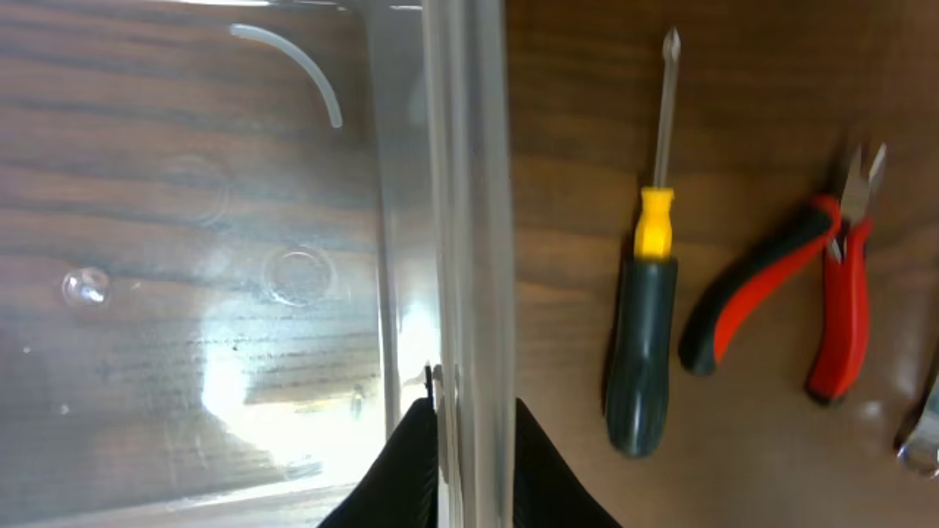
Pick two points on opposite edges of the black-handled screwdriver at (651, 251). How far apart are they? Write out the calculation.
Real span ≈ 15.0 cm
Edge pixels: (631, 456), (673, 29)
Span in the image = √((673 − 631)² + (456 − 29)²) = 429 px
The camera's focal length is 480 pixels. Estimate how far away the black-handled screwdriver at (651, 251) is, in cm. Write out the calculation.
Distance = focal length × real span ÷ span in the image = 480 × 15.0 ÷ 429 = 16.8 cm
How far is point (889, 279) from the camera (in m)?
0.202
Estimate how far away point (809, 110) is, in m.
0.176
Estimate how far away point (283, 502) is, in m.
0.169
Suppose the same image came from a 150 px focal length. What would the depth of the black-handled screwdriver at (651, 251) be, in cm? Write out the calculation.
Distance = focal length × real span ÷ span in the image = 150 × 15.0 ÷ 429 = 5.2 cm
